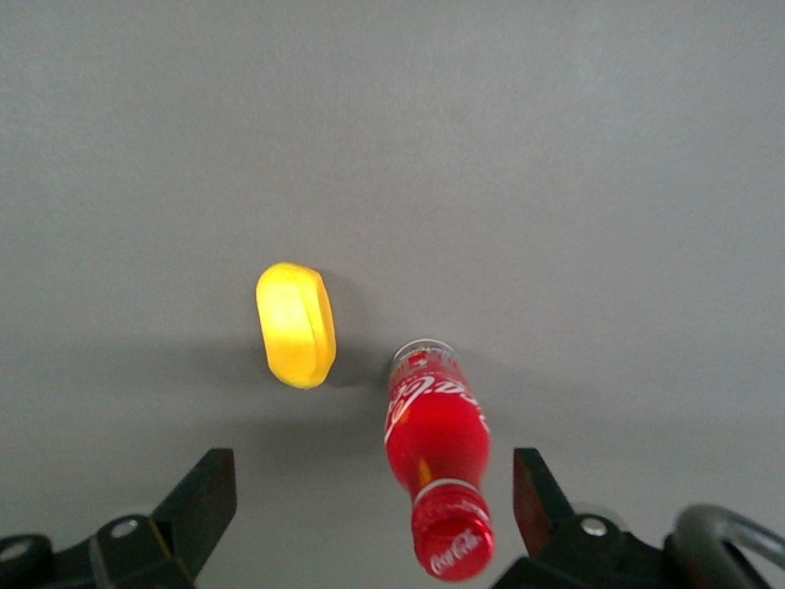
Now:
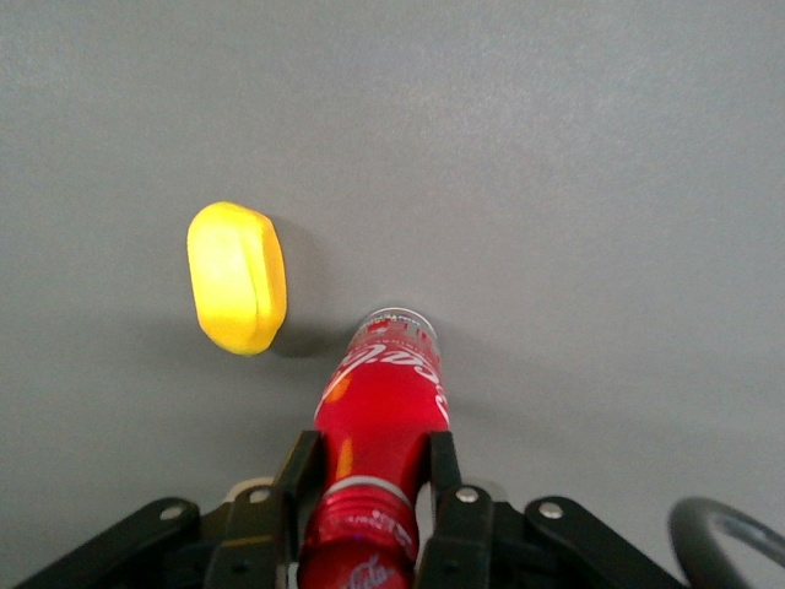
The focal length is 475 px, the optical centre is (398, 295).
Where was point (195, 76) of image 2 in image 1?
[250, 159]
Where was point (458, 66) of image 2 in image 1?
[467, 136]
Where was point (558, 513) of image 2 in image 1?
on the gripper
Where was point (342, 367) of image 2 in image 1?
[403, 397]
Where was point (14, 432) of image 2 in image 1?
[108, 463]
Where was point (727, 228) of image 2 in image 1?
[706, 254]
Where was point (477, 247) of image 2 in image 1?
[493, 284]
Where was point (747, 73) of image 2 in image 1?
[710, 125]
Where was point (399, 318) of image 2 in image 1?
[432, 350]
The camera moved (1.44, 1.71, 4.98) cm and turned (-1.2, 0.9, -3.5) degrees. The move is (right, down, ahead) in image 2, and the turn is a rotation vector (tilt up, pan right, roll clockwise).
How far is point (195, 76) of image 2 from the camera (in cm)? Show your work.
Same point in image 1: (250, 159)
Lens distortion: small
Without the rotation = (250, 159) rotated by (1.2, -0.9, 3.5) degrees = (250, 138)
Parallax in y = 138 − 76 = 62 px
Pixels from centre = 138 − 295 = -157 px
Depth = (focal length × move down − pixels from centre × move ahead) ÷ parallax = (475 × 1.71 − (-157) × 4.98) ÷ 62 = (812.25 − (-781.86)) ÷ 62 = 1594.11 ÷ 62 = 25.7 cm
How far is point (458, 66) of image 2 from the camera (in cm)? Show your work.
Same point in image 1: (467, 136)
Lens distortion: small
Without the rotation = (467, 136) rotated by (1.2, -0.9, 3.5) degrees = (470, 130)
Parallax in y = 130 − 66 = 64 px
Pixels from centre = 130 − 295 = -165 px
Depth = (focal length × move down − pixels from centre × move ahead) ÷ parallax = (475 × 1.71 − (-165) × 4.98) ÷ 64 = (812.25 − (-821.7)) ÷ 64 = 1633.95 ÷ 64 = 25.5 cm
